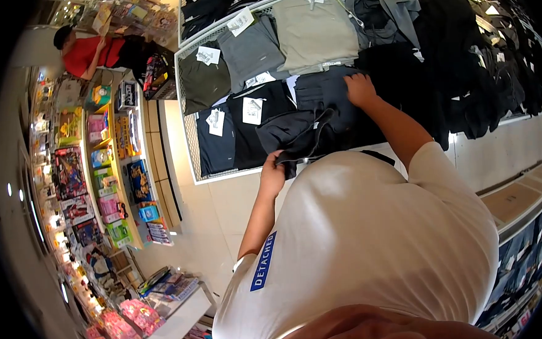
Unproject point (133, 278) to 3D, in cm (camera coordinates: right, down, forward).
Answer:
(-291.3, 227.1, 268.0)

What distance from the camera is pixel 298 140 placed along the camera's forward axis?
2.004 feet

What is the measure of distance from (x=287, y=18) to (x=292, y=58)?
0.611 ft

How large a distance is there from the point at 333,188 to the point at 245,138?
21.71 inches

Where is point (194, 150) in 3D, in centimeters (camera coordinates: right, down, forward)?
(-38.2, -9.3, 89.3)

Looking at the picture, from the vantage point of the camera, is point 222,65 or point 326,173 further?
point 222,65

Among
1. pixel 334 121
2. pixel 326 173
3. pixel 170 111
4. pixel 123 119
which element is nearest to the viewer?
pixel 326 173

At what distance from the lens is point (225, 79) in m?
0.815

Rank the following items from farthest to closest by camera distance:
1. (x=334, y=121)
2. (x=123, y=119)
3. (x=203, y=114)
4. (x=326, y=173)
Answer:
1. (x=123, y=119)
2. (x=203, y=114)
3. (x=334, y=121)
4. (x=326, y=173)

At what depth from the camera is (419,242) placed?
0.504ft

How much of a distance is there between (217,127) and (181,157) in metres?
1.206

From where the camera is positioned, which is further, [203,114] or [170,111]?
[170,111]

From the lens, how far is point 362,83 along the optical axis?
0.508 metres

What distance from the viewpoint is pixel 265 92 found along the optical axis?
0.702 m

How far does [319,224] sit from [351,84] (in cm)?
46.3

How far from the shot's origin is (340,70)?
1.958 feet

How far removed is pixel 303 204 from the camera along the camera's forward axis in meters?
0.364

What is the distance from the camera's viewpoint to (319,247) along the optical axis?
0.837 feet

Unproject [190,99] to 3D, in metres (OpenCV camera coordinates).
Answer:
(-0.401, -0.342, 0.838)

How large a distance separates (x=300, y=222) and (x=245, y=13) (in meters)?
0.744

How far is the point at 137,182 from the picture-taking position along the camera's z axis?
62.42 inches

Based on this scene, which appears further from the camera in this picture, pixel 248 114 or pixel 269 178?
pixel 248 114

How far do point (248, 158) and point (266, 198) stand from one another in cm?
36.5
